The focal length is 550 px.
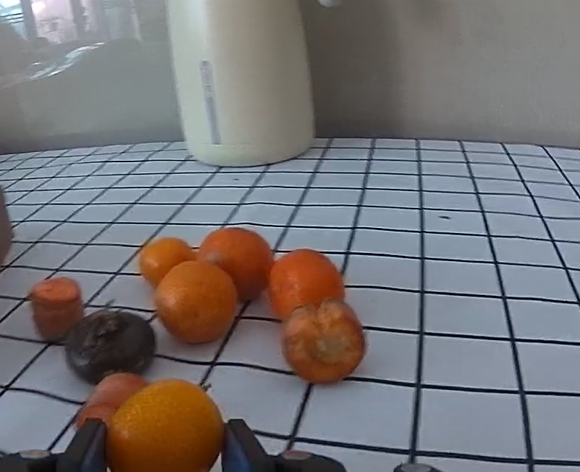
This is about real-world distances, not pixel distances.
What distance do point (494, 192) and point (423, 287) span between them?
172mm

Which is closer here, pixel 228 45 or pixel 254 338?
pixel 254 338

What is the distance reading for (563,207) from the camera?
0.399 m

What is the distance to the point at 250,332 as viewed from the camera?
27.0cm

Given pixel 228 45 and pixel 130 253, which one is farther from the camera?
pixel 228 45

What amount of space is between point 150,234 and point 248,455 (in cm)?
30.8

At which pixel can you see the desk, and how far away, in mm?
(547, 317), 269 mm

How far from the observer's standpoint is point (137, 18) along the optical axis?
2.031ft

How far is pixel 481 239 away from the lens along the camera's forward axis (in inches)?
13.99

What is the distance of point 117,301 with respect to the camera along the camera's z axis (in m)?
0.308

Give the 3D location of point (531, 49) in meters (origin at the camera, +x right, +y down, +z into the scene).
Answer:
(0.272, -0.206, 0.540)

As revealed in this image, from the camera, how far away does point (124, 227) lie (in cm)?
40.9

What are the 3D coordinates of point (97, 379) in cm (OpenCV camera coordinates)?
(-8.4, 6.3, 22.7)

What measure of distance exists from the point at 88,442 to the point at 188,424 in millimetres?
25

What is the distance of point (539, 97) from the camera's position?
1.829 feet

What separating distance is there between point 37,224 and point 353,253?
0.266m

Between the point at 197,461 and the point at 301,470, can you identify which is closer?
the point at 301,470

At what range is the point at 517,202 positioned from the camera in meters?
0.411
